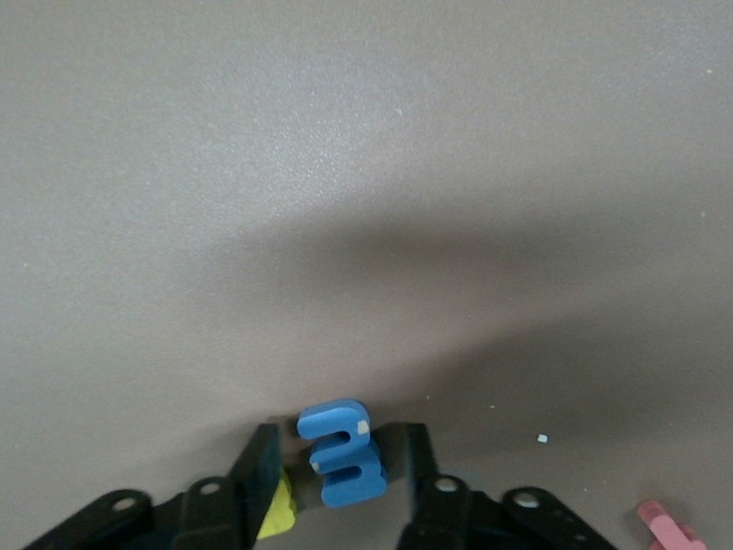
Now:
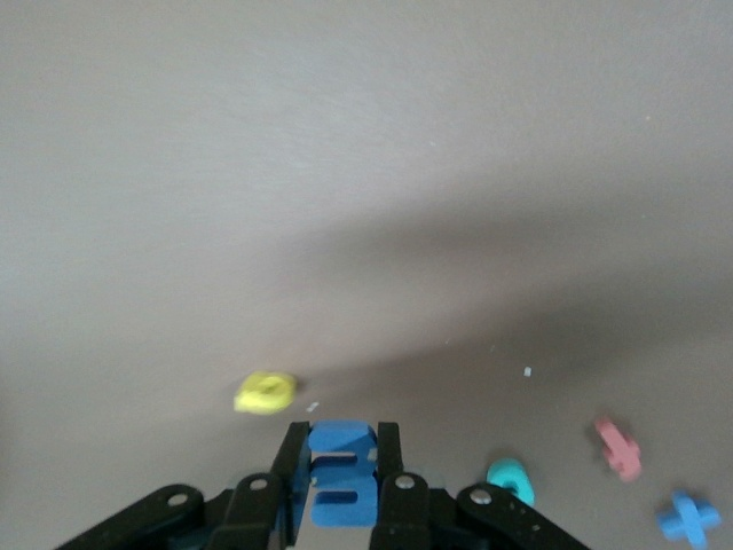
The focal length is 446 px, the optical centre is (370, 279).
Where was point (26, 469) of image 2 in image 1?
out of view
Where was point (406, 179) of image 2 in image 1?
[365, 162]
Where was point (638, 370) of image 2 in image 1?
[698, 435]
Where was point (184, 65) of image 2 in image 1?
out of view
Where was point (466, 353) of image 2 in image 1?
[456, 413]
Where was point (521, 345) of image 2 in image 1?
[534, 401]
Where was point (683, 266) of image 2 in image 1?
out of view
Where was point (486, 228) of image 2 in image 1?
[482, 234]
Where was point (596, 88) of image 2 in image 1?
[639, 30]
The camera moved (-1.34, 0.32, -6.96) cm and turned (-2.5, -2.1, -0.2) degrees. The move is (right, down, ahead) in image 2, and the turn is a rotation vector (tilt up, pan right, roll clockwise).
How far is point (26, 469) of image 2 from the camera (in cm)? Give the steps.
Match in image 1: out of view, so can't triangulate
Depth ≈ 25.6 cm
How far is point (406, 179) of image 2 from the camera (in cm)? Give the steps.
Match in image 1: (365, 162)
Lens distortion: small
With the camera's turn undone = (365, 162) rotated by (2.5, 2.1, 0.2) degrees = (382, 141)
Parallax in y = 141 − 179 = -38 px
Pixels from centre = 141 − 279 = -138 px
Depth = (focal length × move down − pixels from centre × move ahead) / parallax = (446 × 0.32 − (-138) × (-6.96)) / (-38) = (142.72 − 960.48) / (-38) = -817.76 / (-38) = 21.5 cm
